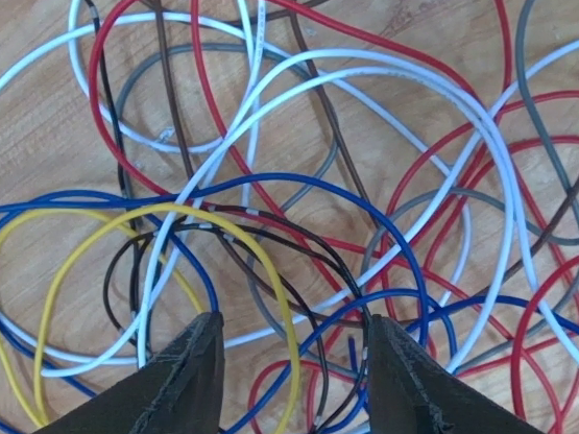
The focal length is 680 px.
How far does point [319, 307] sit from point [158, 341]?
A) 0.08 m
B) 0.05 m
B
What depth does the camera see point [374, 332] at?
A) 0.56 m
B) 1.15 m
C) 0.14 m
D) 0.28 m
C
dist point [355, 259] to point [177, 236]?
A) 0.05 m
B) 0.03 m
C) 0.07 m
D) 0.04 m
A
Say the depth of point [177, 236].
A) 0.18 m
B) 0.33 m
A
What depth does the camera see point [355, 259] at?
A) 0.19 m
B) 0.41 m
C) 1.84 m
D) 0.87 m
A
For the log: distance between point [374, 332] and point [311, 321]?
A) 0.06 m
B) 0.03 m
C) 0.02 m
A
